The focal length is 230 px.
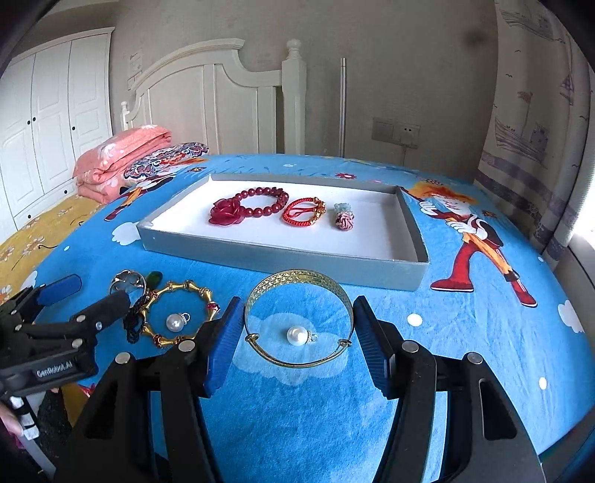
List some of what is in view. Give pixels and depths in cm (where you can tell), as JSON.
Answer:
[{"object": "red beaded rose bracelet", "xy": [249, 208]}, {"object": "blue cartoon-print counter", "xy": [465, 334], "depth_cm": 13.6}, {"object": "shallow grey cardboard tray", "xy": [283, 256], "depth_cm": 18.2}, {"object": "wide gold filigree bangle", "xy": [298, 320]}]

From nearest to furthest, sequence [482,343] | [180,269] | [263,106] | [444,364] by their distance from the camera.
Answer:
[444,364] → [482,343] → [180,269] → [263,106]

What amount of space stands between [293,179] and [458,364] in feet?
0.993

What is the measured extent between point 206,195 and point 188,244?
0.145 m

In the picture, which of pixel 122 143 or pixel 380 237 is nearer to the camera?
pixel 380 237

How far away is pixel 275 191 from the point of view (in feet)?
1.051

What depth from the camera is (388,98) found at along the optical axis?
646 mm

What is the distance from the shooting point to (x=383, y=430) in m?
0.090

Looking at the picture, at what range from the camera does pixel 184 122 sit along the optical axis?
1002mm

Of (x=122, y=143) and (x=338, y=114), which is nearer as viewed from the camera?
(x=338, y=114)

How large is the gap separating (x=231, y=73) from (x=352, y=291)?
104.2 centimetres

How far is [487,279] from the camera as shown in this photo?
0.183 metres

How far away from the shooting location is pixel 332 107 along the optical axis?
0.747 meters

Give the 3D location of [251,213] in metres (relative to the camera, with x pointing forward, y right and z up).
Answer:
(0.274, -0.057, 0.040)

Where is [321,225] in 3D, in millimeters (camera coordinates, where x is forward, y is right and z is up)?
(260, 26, 23)

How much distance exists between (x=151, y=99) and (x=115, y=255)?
4.638 ft

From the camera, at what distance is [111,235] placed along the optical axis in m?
0.257

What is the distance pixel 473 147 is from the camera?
0.589 m
